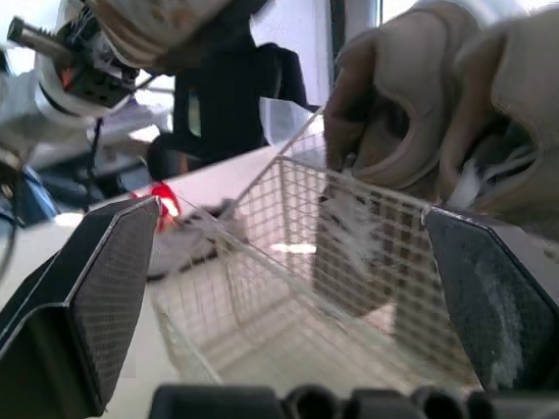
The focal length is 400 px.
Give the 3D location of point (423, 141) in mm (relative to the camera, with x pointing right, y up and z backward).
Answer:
(78, 37, -217)

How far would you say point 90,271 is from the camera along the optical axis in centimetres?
6.3

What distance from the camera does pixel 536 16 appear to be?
142 mm

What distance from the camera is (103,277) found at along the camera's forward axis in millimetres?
68

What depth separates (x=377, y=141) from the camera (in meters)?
0.251

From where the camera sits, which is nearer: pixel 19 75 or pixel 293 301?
pixel 19 75

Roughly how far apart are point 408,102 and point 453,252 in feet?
0.451

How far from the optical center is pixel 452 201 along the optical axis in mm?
198

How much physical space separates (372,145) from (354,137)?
0.019 metres

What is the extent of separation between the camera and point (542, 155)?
0.530ft

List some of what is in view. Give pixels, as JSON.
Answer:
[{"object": "mesh", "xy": [276, 291]}]

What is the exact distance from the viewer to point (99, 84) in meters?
0.248

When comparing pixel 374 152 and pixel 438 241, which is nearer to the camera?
pixel 438 241

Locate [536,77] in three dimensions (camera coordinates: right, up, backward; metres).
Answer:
(0.093, 0.048, -0.144)

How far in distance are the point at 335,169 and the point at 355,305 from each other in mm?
119

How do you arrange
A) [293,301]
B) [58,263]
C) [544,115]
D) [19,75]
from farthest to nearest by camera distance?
[293,301]
[19,75]
[544,115]
[58,263]

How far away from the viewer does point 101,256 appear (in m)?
0.067

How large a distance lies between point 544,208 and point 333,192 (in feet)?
0.485
